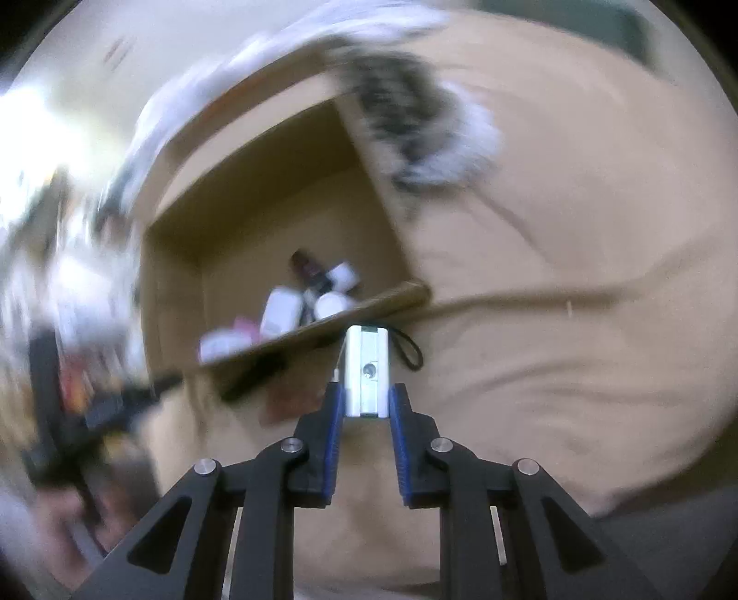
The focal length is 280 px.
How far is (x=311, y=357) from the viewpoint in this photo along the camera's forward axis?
268 mm

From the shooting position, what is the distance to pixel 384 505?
0.19m

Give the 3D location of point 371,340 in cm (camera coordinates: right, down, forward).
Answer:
(0.2, 1.0, 13.1)

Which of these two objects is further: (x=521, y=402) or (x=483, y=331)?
(x=483, y=331)

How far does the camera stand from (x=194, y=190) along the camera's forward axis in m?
0.24

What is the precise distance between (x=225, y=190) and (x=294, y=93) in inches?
5.45

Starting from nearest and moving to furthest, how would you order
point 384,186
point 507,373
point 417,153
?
point 384,186, point 507,373, point 417,153

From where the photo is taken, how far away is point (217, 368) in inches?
11.28

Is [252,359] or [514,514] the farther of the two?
[252,359]

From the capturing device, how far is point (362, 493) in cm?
20.3

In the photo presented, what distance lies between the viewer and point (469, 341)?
0.22 m

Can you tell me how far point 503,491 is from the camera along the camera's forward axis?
2.38 inches

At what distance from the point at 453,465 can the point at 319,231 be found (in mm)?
274

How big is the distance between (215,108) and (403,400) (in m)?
0.45

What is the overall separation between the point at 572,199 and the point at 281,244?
327 millimetres

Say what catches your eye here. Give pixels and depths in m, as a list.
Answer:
- white remote control (368, 369): 0.126 m
- cardboard box (258, 222): 0.321 m

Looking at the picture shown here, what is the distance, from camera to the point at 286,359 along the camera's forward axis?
0.28 meters

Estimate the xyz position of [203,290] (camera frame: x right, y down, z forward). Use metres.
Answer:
(-0.224, -0.041, 0.343)
